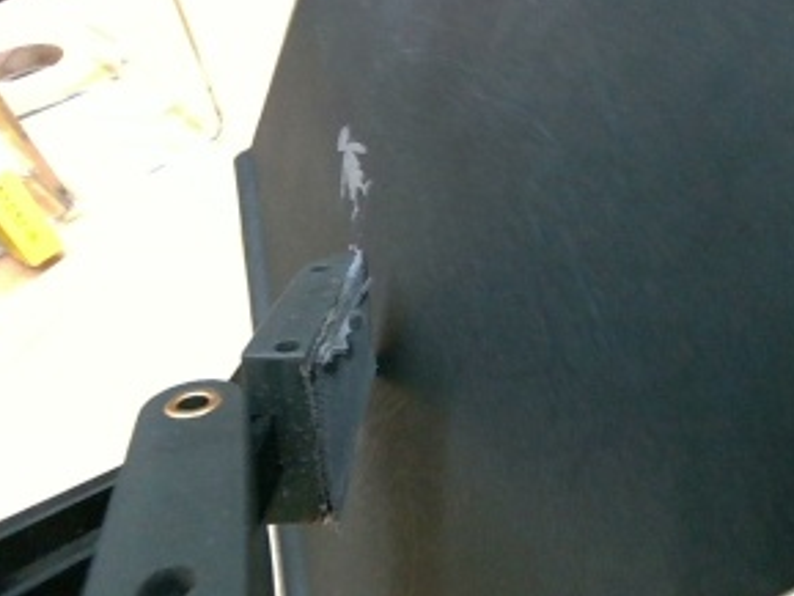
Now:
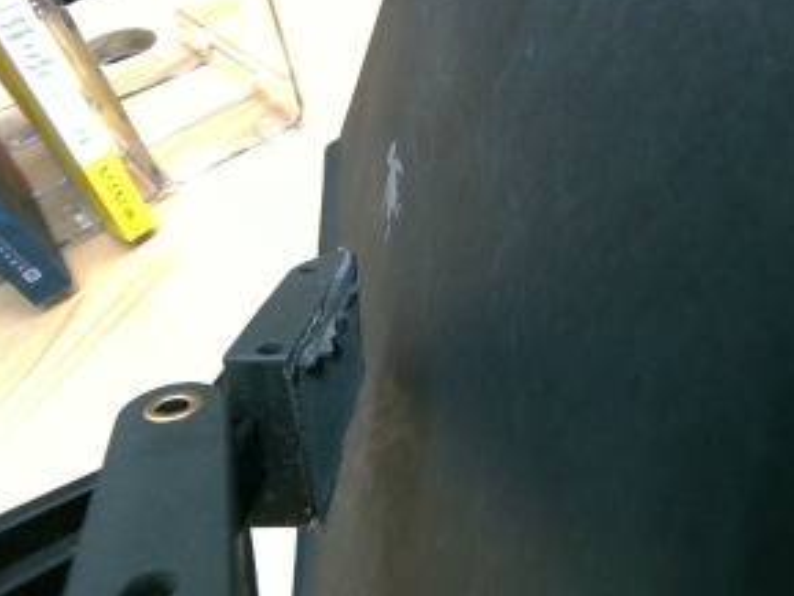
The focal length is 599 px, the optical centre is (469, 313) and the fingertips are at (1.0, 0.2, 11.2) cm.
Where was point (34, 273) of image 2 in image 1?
out of view
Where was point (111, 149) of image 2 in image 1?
[9, 169]
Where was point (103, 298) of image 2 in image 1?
[4, 326]
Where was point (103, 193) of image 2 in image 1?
[0, 216]
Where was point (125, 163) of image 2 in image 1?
[27, 184]
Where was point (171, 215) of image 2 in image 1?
[81, 236]
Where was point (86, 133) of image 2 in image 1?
out of view
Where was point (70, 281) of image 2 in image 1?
out of view
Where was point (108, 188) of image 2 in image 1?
[6, 209]
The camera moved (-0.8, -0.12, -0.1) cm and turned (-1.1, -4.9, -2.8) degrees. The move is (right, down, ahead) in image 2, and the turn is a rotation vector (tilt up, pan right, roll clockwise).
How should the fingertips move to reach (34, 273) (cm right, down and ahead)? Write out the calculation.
Match in image 1: out of view, so can't triangulate
Depth by eye ≈ 22.5 cm
Right of the camera ≈ -16.6 cm
Down from the camera ≈ -1.5 cm
From the fingertips = (right, down, depth) - fingertips = (-16.6, -1.5, 22.5) - (1.0, 0.2, 11.2) = (-17.6, -1.7, 11.3) cm
If I closed now, would that point be between the fingertips? no
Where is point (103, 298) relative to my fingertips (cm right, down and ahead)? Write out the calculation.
Match in image 1: (4, 326)
Lens distortion: small
Corrected for the turn = (4, 326) rotated by (1.1, 4.9, 2.8) degrees = (81, 294)
Disparity in x = 81 - 103 = -22 px
Pixels from centre = 81 - 469 = -388 px
Depth = (focal length * move right - pixels from centre * move ahead) / disparity = (599 * (-0.8) - (-388) * (-0.1)) / (-22) = (-479.2 - 38.8) / (-22) = -518 / (-22) = 23.5 cm
Right of the camera = (x - centre x) * depth / focal length = (103 - 469) * 23.5 / 599 = -14.4 cm
Down from the camera = (y - centre y) * depth / focal length = (298 - 313) * 23.5 / 599 = -0.6 cm
From the fingertips = (right, down, depth) - fingertips = (-14.4, -0.6, 23.5) - (1.0, 0.2, 11.2) = (-15.4, -0.8, 12.3) cm
If I closed now, would that point be between the fingertips? no
